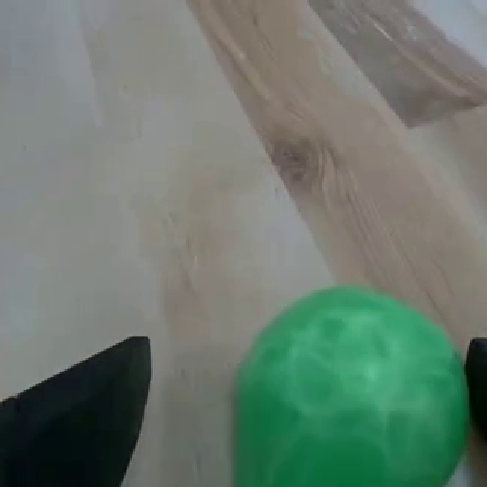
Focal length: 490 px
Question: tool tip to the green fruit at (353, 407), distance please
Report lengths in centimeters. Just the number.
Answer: 2.2

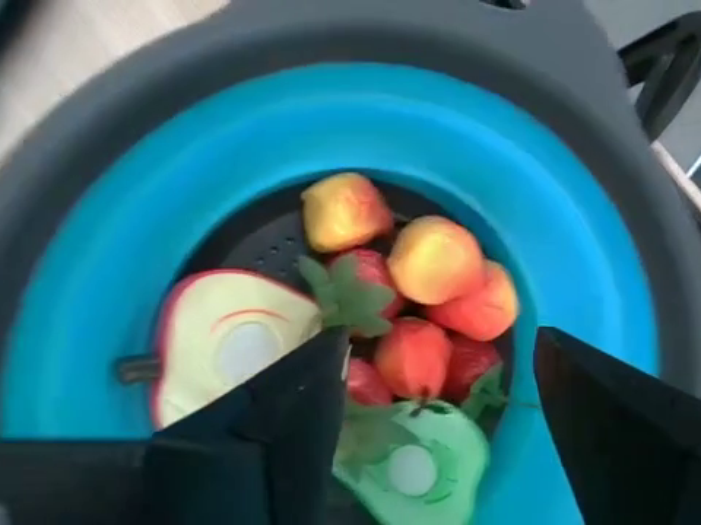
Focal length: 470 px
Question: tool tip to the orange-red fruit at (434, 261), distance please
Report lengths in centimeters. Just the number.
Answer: 5.1

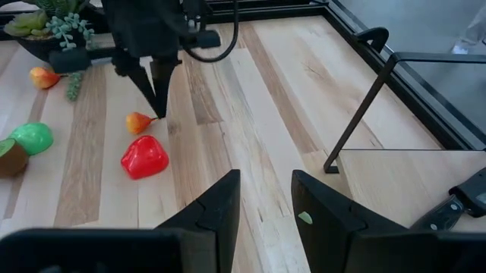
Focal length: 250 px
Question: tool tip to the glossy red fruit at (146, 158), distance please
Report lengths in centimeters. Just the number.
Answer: 23.6

